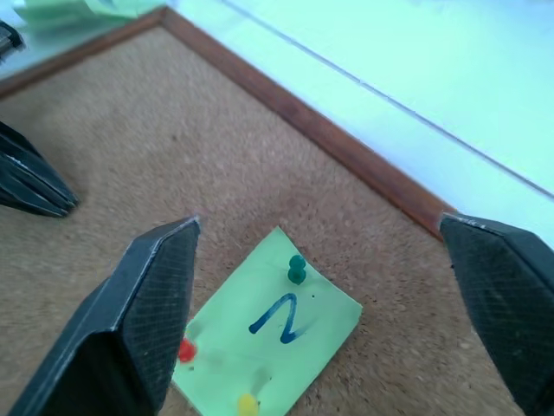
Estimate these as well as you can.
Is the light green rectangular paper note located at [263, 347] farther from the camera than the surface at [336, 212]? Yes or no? no
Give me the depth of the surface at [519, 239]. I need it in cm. 7.0
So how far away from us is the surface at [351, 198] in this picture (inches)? 6.7
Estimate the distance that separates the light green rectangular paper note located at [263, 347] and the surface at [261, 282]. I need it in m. 0.027
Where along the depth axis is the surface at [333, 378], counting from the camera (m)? 0.128
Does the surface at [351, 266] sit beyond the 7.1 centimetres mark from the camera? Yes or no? yes
